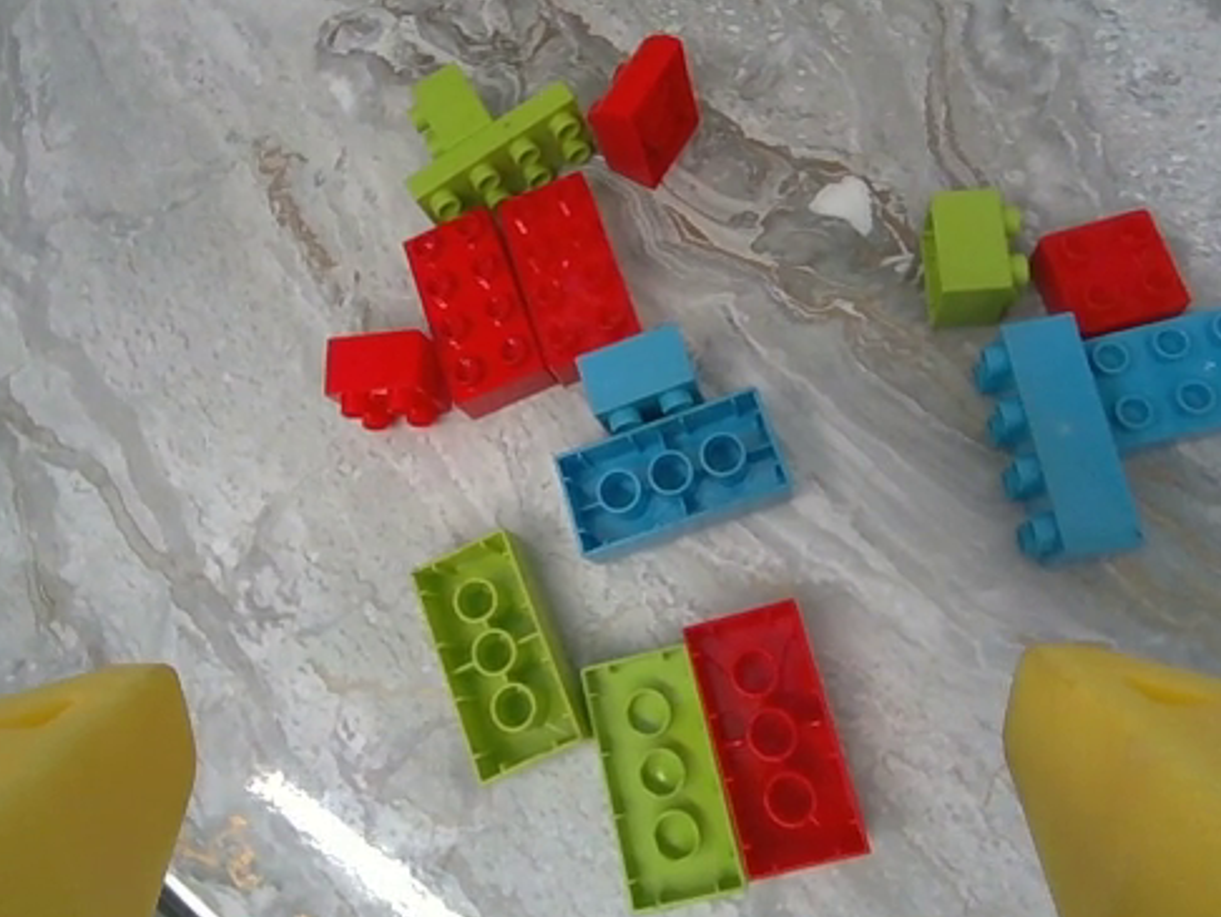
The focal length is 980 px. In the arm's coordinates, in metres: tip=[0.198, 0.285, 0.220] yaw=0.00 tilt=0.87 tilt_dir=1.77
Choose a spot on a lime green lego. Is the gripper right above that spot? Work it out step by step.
Lime green lego: pixel (513, 684)
Where the gripper would land: (763, 734)
Error right in the picture ≈ -0.067 m
Error up in the picture ≈ 0.015 m
Picture right, in the arm's axes = (cos(yaw), sin(yaw)) = (cos(0.00), sin(0.00)) = (1.000, 0.000)
Picture up, in the arm's axes = (-sin(yaw), cos(yaw)) = (0.000, 1.000)
Move = error right × picture right + error up × picture up = -0.067 × (1.000, 0.000) + 0.015 × (0.000, 1.000) = (-0.067, 0.015) m
Target = tip + move = (0.198, 0.285) + (-0.067, 0.015) = (0.131, 0.300) m
Distance to move = √((-0.067)² + 0.015²) = 0.069 m
Lined up (within 0.02 m)? 0.069 ≥ 0.02, so no
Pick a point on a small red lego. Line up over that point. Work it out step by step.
Small red lego: pixel (646, 116)
Where the gripper would land: (763, 734)
Error right in the picture ≈ -0.018 m
Error up in the picture ≈ 0.181 m
Picture right, in the arm's axes = (cos(yaw), sin(yaw)) = (cos(0.00), sin(0.00)) = (1.000, 0.000)
Picture up, in the arm's axes = (-sin(yaw), cos(yaw)) = (0.000, 1.000)
Move = error right × picture right + error up × picture up = -0.018 × (1.000, 0.000) + 0.181 × (0.000, 1.000) = (-0.018, 0.181) m
Target = tip + move = (0.198, 0.285) + (-0.018, 0.181) = (0.180, 0.466) m
Distance to move = √((-0.018)² + 0.181²) = 0.182 m
Already lined up (within 0.02 m)? 0.182 ≥ 0.02, so no
